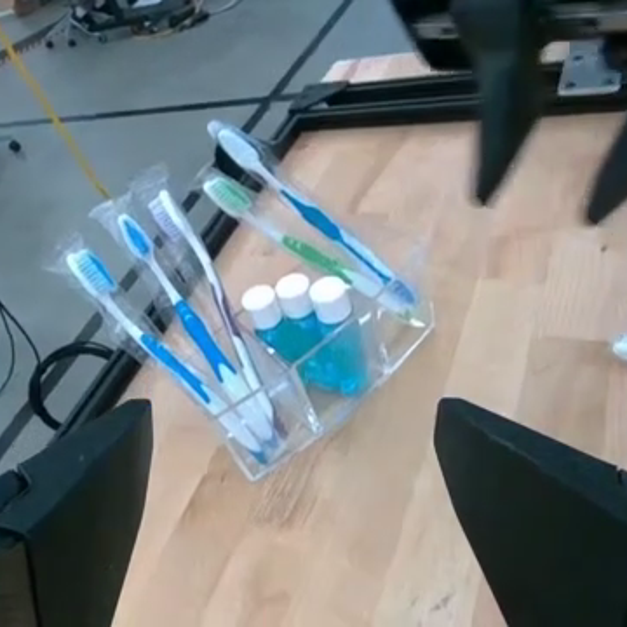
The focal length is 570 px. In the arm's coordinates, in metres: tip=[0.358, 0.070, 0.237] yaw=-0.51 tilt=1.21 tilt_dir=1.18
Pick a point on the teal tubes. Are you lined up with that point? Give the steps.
Teal tubes: at (307, 314)
Going straight down, the gripper lands: below the picture
Error right in the picture ≈ -0.014 m
Error up in the picture ≈ 0.204 m
Picture right, in the arm's axes = (cos(yaw), sin(yaw)) = (cos(-0.51), sin(-0.51)) = (0.873, -0.488)
Picture up, in the arm's axes = (-sin(yaw), cos(yaw)) = (0.488, 0.873)
Move = error right * picture right + error up * picture up = -0.014 * (0.873, -0.488) + 0.204 * (0.488, 0.873) = (0.087, 0.185) m
New position = tip + move = (0.358, 0.070) + (0.087, 0.185) = (0.445, 0.255) m
Length of the move = sqrt(0.087^2 + 0.185^2) = 0.204 m
Lined up (within 0.02 m)? 0.204 >= 0.02, so no
